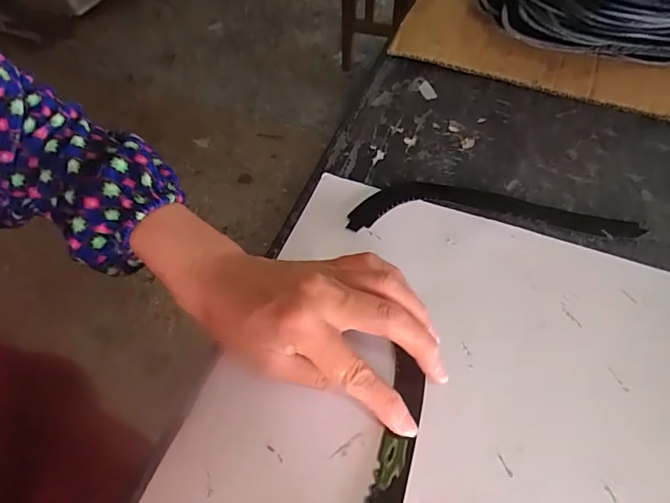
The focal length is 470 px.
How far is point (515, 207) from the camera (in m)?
0.347
